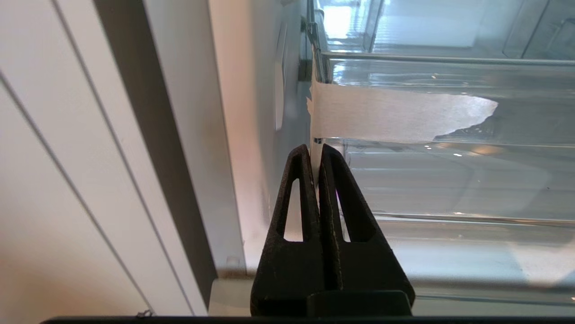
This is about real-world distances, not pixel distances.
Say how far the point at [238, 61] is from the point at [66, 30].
4.1 inches.

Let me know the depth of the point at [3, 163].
8.3 inches.

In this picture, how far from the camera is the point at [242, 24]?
5.1 inches.

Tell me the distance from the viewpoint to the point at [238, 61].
5.4 inches.

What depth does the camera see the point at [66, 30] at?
6.2 inches.

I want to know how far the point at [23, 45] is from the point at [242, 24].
5.3 inches.

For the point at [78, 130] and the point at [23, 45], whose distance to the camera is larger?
The point at [78, 130].

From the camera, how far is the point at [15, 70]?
6.8 inches.

